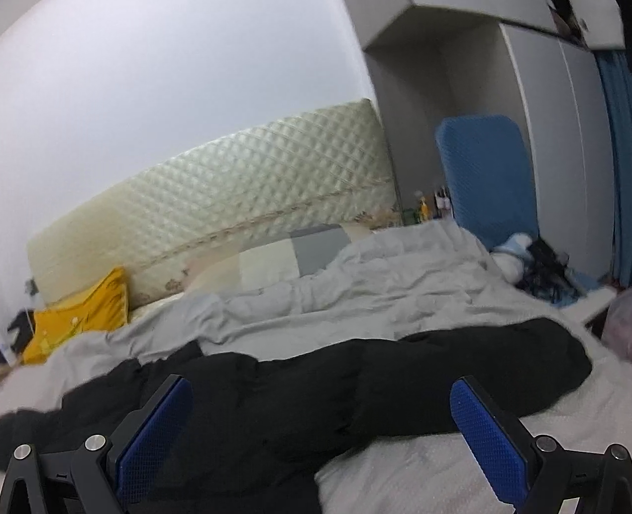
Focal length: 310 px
Input: is the blue chair further away than 200 centimeters from cam
Yes or no?
Output: no
Input: Estimate the camera's range to the spot at [335, 259]. Use cm. Number only.
Output: 81.5
Input: I'm wondering how far the jacket located at [312, 395] is from the spot at [251, 239]. Use cm. Number only.
Output: 87.9
Input: the spot at [502, 101] vs the spot at [404, 102], which is further away
Output: spot at [404, 102]
Input: Do you see a crumpled grey duvet anywhere? Yes or no?
Output: yes
